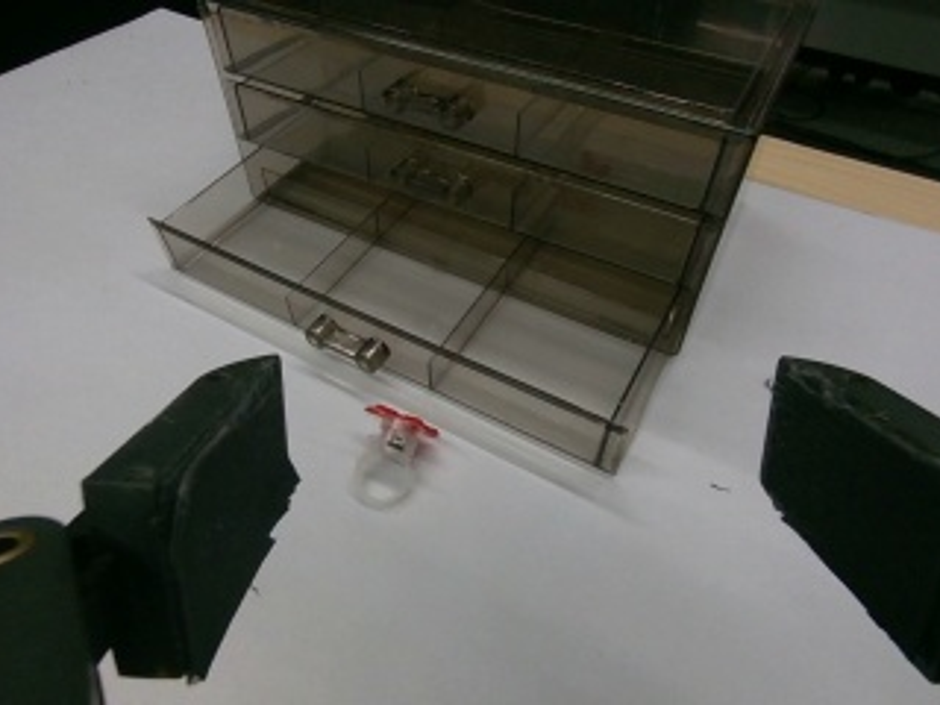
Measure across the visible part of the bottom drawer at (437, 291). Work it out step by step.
Physical size ~ 22.5 cm
Opposite edges: (204, 193), (650, 381)
Size in pixels = sqrt((650 - 204)**2 + (381 - 193)**2) = 484 px
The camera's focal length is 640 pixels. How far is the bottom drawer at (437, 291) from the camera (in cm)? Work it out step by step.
Depth = focal length * physical size / size in pixels = 640 * 22.5 / 484 = 29.8 cm
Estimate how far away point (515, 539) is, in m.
0.217
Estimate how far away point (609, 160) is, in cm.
22.6
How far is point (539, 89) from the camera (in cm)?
22.2
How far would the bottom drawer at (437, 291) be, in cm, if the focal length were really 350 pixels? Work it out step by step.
Depth = focal length * physical size / size in pixels = 350 * 22.5 / 484 = 16.3 cm
